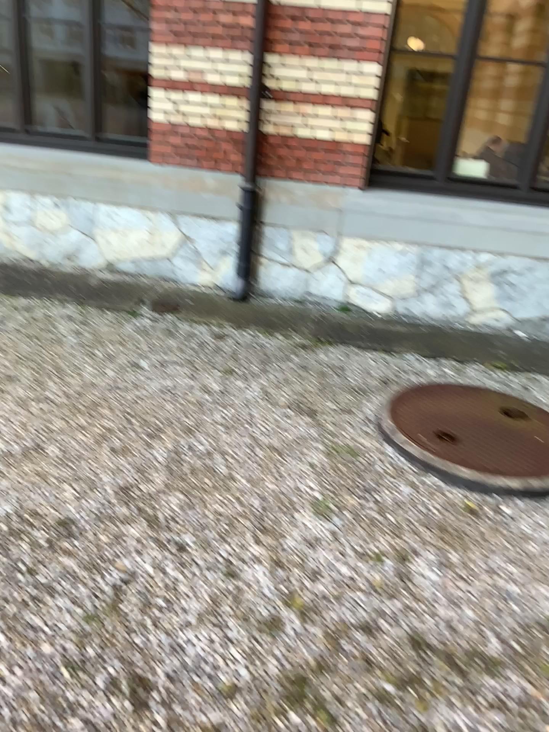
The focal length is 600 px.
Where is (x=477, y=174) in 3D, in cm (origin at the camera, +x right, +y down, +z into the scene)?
(147, -133, 436)

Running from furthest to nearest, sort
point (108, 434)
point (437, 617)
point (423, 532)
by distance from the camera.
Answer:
point (108, 434)
point (423, 532)
point (437, 617)

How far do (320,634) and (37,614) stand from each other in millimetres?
830

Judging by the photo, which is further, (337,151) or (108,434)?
(337,151)

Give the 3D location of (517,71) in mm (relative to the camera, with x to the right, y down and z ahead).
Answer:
(1649, -1935, 4078)

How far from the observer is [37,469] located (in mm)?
2398

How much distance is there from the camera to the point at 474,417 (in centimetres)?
296

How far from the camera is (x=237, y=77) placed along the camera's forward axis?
4.08 meters

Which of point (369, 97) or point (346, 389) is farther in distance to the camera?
point (369, 97)

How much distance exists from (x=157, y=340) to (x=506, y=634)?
255 cm

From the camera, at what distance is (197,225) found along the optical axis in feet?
14.6

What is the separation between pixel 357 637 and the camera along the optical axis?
5.81ft

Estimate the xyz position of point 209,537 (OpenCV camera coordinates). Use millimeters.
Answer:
(-226, 628, 2113)

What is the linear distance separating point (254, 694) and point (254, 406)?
5.21 ft

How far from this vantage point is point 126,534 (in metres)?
2.10

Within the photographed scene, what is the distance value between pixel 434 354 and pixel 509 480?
4.92ft

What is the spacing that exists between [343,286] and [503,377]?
138 cm

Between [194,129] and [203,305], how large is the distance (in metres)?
1.25

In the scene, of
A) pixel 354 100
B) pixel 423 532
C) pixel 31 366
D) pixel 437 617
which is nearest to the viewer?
pixel 437 617

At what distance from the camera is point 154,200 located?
446cm

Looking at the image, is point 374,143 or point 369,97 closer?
point 369,97

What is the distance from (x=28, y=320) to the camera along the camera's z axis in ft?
12.5

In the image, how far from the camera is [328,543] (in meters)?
2.13
